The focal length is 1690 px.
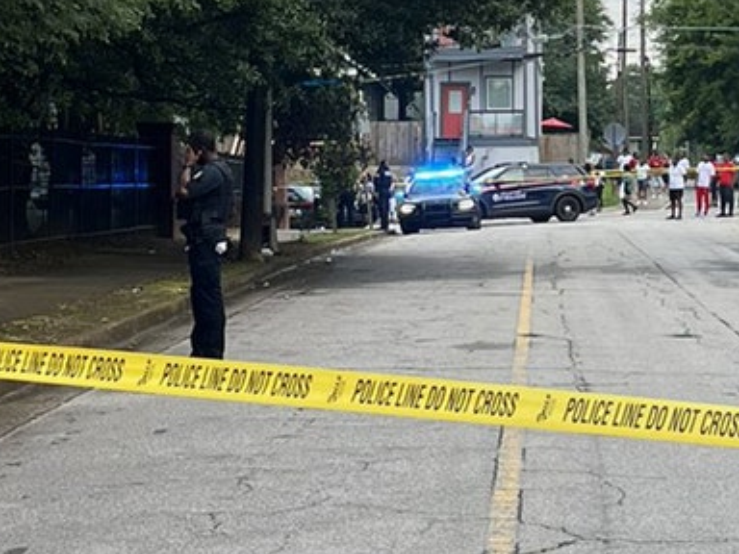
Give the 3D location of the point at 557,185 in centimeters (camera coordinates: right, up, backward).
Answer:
(499, 244, -4508)

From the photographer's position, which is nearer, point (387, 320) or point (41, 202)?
point (387, 320)

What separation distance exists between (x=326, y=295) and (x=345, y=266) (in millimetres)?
6381

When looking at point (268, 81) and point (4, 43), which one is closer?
point (4, 43)

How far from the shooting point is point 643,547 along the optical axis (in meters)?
7.15

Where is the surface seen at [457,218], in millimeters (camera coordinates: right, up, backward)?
(2195, 1477, -42481)

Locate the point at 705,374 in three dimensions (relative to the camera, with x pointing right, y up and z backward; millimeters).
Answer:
(2465, -711, -12509)

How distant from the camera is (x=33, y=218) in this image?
2591cm

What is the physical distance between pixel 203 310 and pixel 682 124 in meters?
57.6

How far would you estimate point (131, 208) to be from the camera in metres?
31.8

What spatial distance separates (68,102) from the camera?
89.6 feet

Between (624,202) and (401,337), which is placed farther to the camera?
(624,202)

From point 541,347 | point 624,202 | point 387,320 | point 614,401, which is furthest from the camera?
point 624,202

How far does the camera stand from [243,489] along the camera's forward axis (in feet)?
27.9

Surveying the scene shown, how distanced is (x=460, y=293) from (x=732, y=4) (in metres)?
45.2

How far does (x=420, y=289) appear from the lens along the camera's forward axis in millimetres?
21788

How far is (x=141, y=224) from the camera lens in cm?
3264

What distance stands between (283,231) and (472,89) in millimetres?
35962

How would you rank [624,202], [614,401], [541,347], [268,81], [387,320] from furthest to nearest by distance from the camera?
[624,202] → [268,81] → [387,320] → [541,347] → [614,401]

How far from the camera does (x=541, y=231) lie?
126ft

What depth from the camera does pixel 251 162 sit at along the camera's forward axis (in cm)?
2711

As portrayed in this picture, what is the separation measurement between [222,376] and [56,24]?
384 inches

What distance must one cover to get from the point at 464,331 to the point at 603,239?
18573 millimetres
